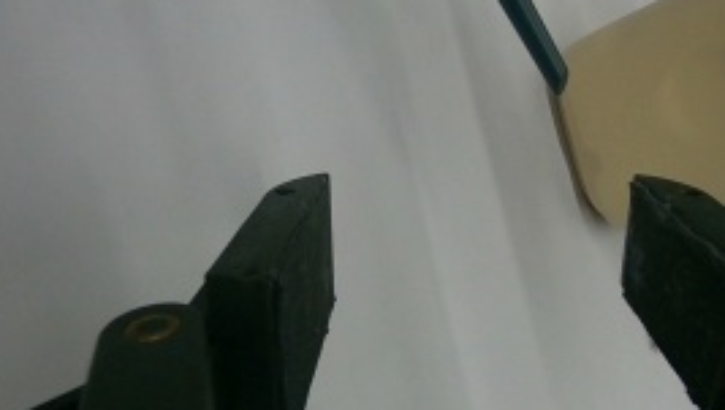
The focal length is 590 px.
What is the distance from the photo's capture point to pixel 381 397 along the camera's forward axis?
6.18 inches

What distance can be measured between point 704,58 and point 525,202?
7.9cm

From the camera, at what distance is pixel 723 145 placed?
187 mm

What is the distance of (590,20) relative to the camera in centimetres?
28.6

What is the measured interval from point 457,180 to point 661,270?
0.373 feet

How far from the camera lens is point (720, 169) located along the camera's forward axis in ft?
0.62

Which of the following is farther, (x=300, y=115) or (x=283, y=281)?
(x=300, y=115)

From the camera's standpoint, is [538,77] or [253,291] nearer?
[253,291]

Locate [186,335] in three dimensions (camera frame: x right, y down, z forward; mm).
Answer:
(-18, 14, 65)

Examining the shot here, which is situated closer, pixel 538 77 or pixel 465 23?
pixel 465 23

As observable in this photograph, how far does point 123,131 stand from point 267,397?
8.2 cm

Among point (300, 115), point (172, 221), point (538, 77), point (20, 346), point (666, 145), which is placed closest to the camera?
point (20, 346)

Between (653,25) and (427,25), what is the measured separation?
83mm

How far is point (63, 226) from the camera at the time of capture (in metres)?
0.12

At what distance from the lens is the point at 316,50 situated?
0.17m

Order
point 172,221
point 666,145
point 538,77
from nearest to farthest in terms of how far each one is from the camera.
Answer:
point 172,221 → point 666,145 → point 538,77

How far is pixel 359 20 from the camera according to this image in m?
0.18

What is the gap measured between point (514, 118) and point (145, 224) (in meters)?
0.14

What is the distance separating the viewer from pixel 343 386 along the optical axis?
0.497 feet

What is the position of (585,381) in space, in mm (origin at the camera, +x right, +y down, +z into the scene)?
(82, 65, 212)

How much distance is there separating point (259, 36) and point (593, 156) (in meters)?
0.14

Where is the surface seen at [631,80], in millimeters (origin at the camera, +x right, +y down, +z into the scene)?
(100, -47, 209)

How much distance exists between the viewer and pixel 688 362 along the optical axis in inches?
3.08
